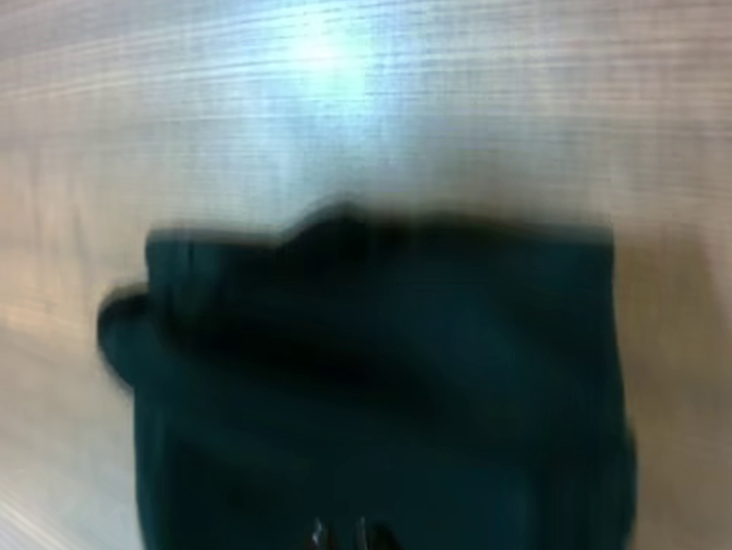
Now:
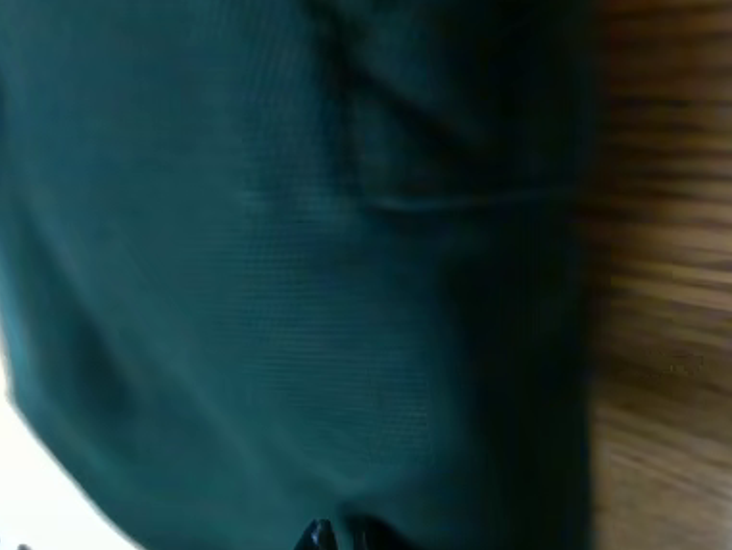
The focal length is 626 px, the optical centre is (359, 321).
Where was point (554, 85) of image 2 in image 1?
[619, 479]
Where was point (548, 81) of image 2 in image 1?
[617, 477]
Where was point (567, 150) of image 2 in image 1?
[622, 506]
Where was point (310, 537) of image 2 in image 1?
on the gripper
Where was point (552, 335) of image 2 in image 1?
out of view
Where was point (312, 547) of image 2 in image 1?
on the gripper
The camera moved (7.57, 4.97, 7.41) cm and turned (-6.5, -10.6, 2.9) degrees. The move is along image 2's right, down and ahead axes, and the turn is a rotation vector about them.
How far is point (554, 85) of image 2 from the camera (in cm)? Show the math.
In image 1: (619, 479)
Lens distortion: small
With the camera's turn undone = (619, 479) rotated by (6.5, 10.6, -2.9) degrees = (767, 400)
Parallax in y = 400 - 85 = 315 px
Pixels from centre = 400 - 321 = 79 px
Depth = (focal length · move down - pixels from centre · move ahead) / parallax = (626 · 4.97 - 79 · 7.41) / 315 = (3111.22 - 585.39) / 315 = 2525.83 / 315 = 8.0 cm
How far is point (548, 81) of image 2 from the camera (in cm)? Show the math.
In image 1: (617, 477)
Lens distortion: small
With the camera's turn undone = (617, 477) rotated by (6.5, 10.6, -2.9) degrees = (765, 398)
Parallax in y = 398 - 81 = 317 px
Pixels from centre = 398 - 321 = 77 px
Depth = (focal length · move down - pixels from centre · move ahead) / parallax = (626 · 4.97 - 77 · 7.41) / 317 = (3111.22 - 570.57) / 317 = 2540.65 / 317 = 8.0 cm
